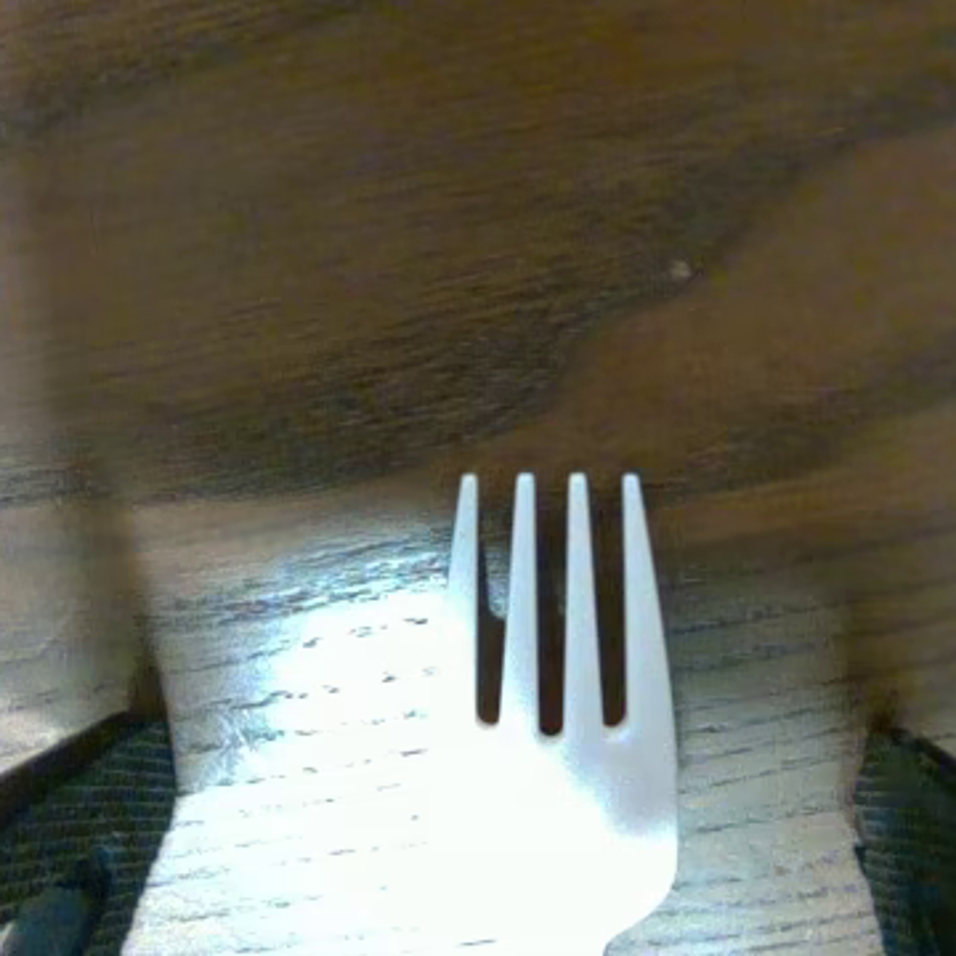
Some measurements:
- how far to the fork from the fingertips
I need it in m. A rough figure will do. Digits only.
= 0.01
